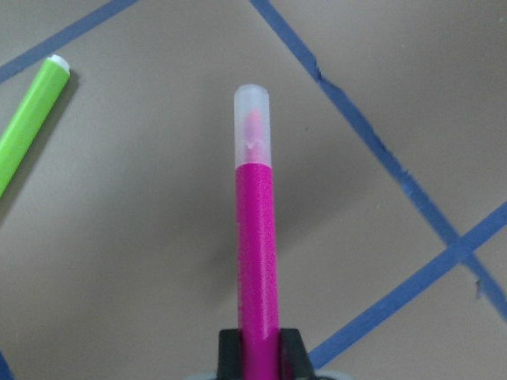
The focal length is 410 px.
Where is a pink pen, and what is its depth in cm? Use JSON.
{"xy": [259, 325], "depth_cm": 14.6}
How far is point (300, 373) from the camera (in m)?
0.123
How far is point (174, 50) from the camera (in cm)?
25.0
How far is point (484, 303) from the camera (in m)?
0.215
